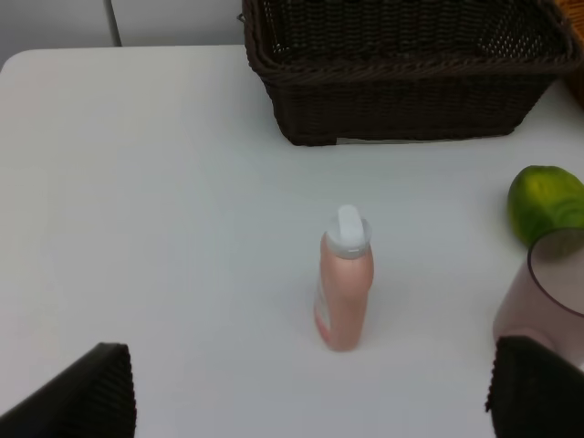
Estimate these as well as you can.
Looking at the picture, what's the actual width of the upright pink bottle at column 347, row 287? roughly 35 millimeters
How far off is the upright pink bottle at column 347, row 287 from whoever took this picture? roughly 343 millimeters
